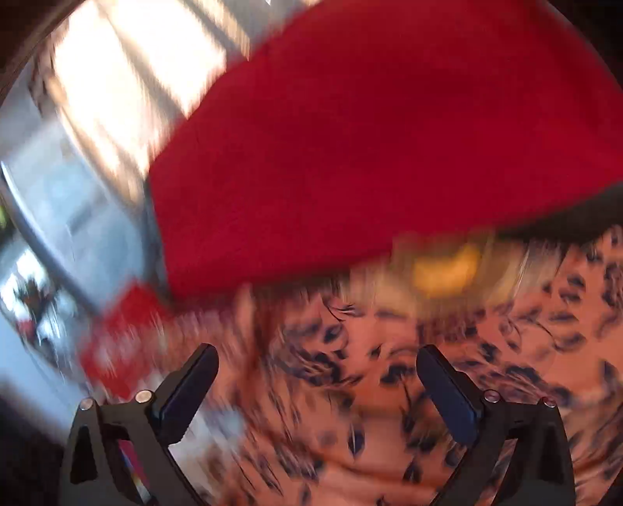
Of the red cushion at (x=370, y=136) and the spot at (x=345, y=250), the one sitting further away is the spot at (x=345, y=250).
